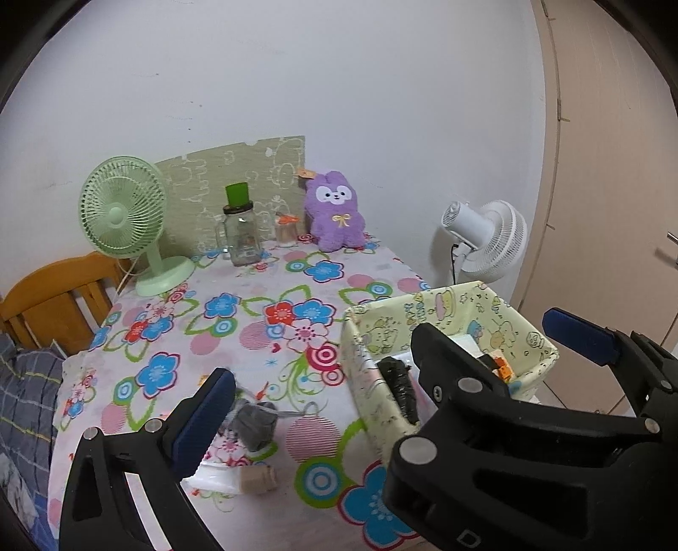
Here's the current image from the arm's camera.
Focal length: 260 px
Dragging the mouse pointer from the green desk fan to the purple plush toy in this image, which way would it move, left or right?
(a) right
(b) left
a

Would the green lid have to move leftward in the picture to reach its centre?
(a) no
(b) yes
a

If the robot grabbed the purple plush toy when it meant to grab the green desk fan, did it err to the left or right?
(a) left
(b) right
b

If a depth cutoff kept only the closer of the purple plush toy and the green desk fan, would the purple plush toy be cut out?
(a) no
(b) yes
b

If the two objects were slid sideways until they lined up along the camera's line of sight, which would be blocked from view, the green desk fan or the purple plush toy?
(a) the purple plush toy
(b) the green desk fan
a

